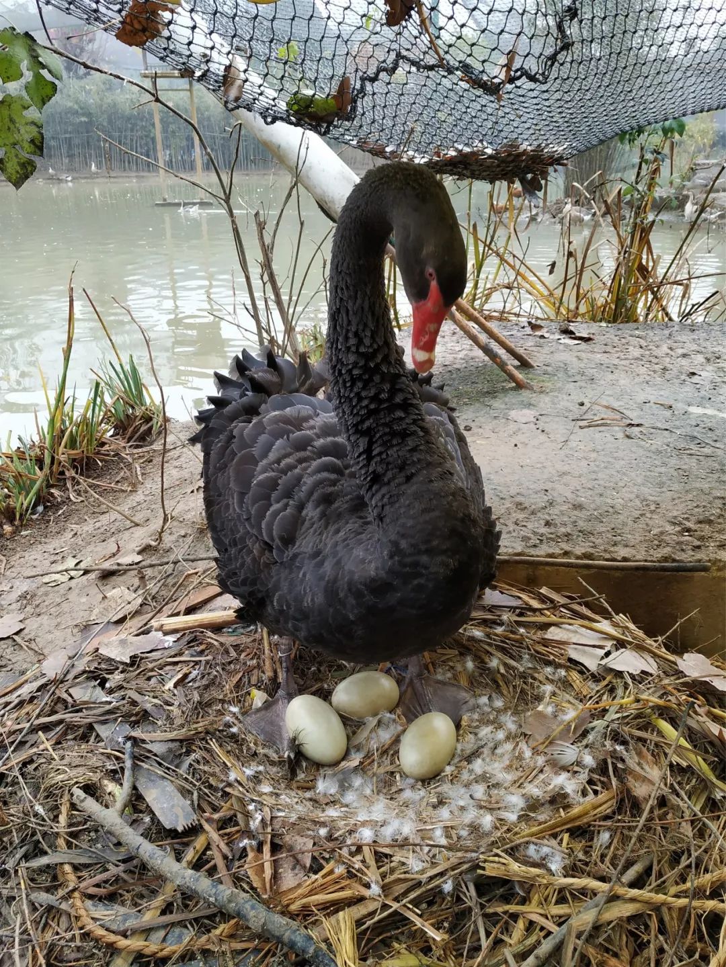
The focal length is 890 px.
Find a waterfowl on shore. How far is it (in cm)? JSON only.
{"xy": [355, 462], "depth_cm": 103.0}
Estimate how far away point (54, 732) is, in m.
1.098
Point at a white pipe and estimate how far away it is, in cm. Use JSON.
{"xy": [304, 160], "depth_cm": 142.9}
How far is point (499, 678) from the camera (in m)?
1.157
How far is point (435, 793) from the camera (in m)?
1.011
